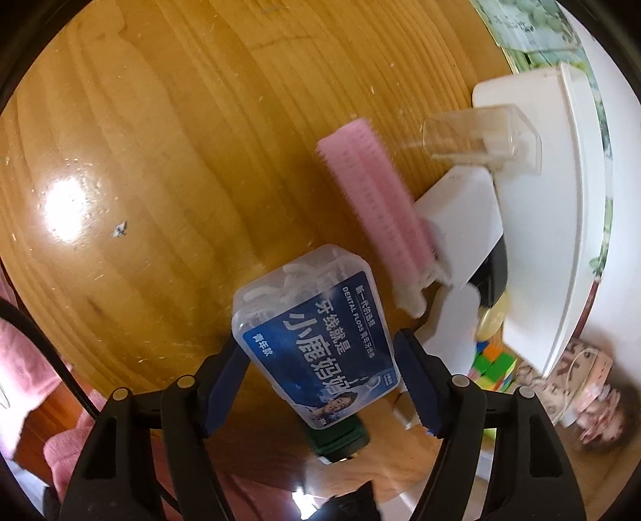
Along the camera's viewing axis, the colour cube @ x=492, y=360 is 179 millimeters out.
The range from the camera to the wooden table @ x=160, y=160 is 81 millimeters.
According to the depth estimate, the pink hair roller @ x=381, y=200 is 101 millimeters from the camera.
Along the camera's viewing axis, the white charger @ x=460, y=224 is 112 millimeters out.
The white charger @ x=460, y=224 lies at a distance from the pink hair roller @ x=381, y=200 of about 49 millimeters.
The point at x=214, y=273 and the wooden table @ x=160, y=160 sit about 57 millimeters from each other.
